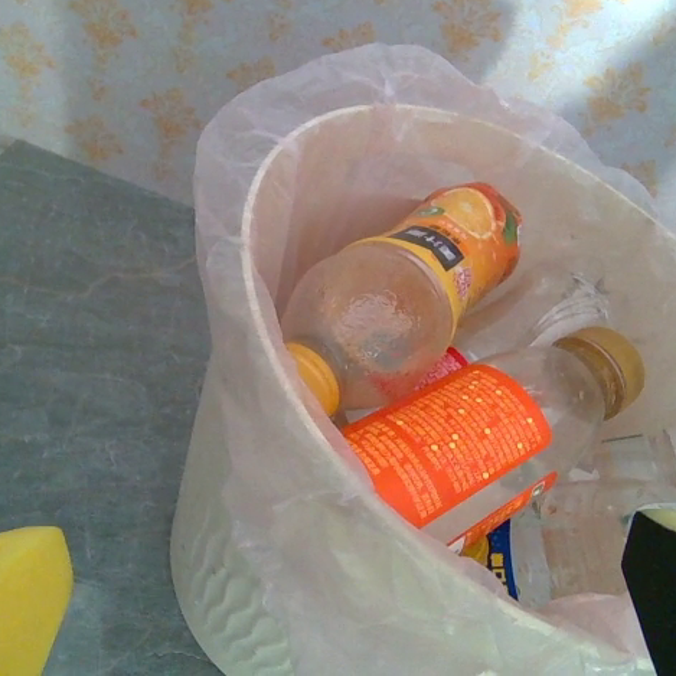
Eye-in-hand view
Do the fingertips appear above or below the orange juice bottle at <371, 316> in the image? In the image, the fingertips are below the orange juice bottle at <371, 316>.
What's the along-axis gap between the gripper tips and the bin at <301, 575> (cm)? Ignoring sideways offset, the bin at <301, 575> is ahead of the fingertips along the gripper's axis by 4.4 cm.
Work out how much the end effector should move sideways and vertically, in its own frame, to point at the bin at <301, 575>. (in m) In the end effector's frame, pointing the fingers straight at the bin at <301, 575> calls for a shift of 0.012 m to the left and 0.060 m down.
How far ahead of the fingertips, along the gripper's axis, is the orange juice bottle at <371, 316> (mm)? Looking down the gripper's axis, the fingertips are behind the orange juice bottle at <371, 316> by 127 mm.
